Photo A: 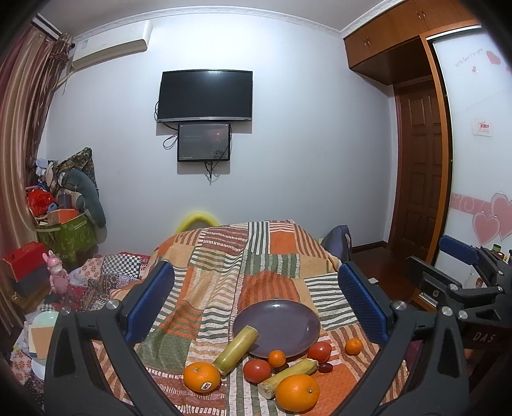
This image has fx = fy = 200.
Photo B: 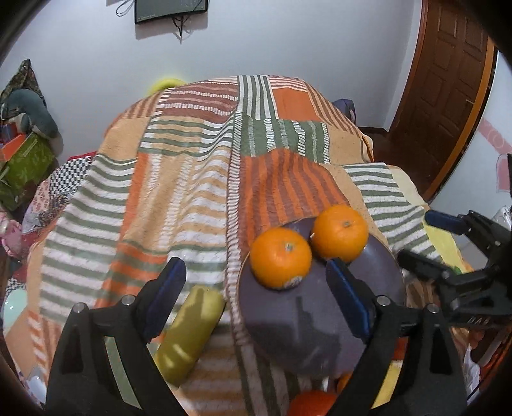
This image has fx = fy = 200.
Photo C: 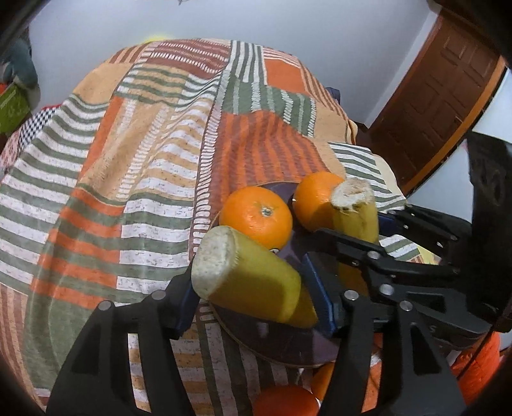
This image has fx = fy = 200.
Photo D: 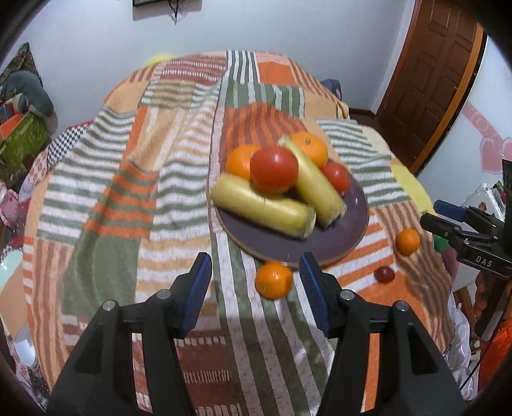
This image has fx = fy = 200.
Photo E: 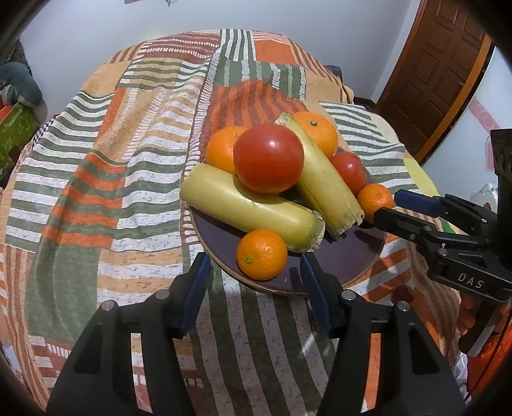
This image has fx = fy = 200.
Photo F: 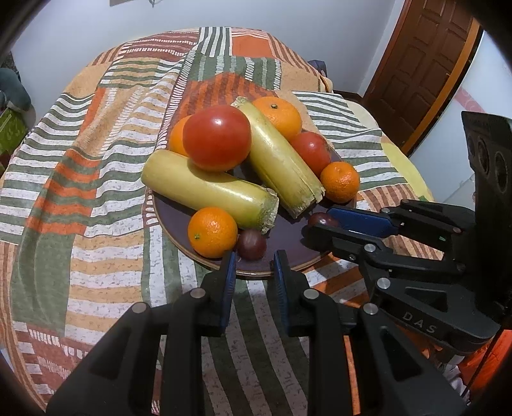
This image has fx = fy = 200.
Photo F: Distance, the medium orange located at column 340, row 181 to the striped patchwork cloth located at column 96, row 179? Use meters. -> About 0.26 metres.
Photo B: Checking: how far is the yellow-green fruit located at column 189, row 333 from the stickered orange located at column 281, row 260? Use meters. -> About 0.11 metres.
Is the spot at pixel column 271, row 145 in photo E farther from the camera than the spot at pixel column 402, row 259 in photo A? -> No.
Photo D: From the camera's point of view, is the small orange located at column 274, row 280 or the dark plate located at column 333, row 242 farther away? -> The dark plate.
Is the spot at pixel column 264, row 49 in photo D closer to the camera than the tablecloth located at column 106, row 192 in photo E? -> No.
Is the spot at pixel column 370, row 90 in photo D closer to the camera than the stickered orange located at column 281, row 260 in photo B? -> No.
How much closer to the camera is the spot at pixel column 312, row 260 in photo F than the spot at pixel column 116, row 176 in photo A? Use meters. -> 1.16 metres.
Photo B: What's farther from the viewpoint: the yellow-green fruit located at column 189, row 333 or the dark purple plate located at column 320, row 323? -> The dark purple plate.
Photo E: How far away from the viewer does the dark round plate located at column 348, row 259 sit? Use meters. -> About 0.15 metres.
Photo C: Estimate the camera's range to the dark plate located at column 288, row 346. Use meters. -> About 0.13 metres.
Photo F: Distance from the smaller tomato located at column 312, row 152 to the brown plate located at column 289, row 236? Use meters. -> About 0.08 metres.
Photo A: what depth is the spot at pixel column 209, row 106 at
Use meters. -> About 1.30 metres.
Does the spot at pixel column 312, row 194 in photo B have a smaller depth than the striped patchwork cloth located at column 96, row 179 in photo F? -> No.
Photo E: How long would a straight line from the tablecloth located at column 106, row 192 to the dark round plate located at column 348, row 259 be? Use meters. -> About 0.25 metres.
